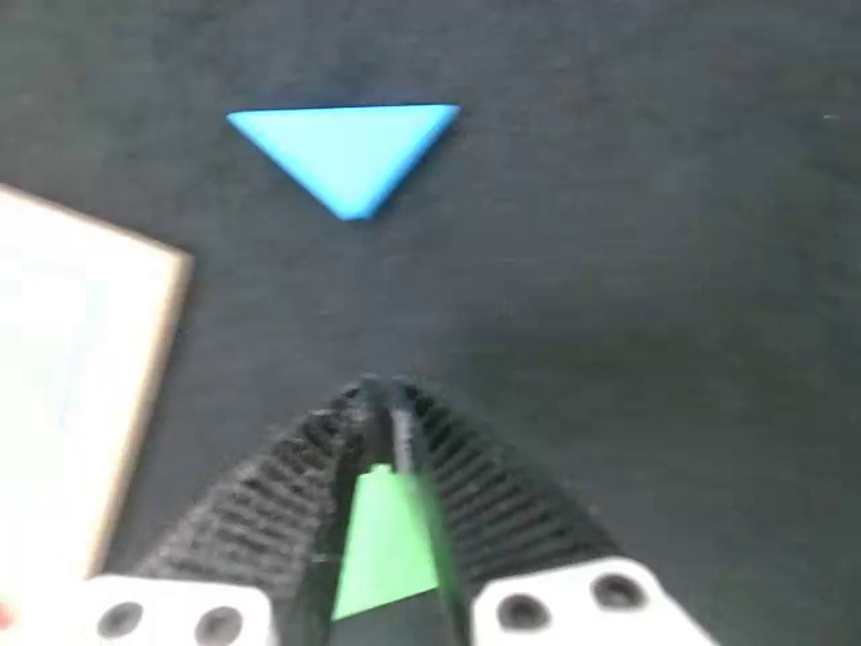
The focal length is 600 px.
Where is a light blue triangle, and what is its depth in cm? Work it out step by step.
Location: (346, 150)
Endpoints: (343, 108), (348, 219)
Span in the image = √((348 - 343)² + (219 - 108)²) = 111 px
Physical span ≈ 2.4 cm
Depth = focal length · physical span / span in the image = 600 · 2.4 / 111 = 13.0 cm
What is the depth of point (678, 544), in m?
0.16
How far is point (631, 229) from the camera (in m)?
0.15
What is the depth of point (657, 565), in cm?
16.4
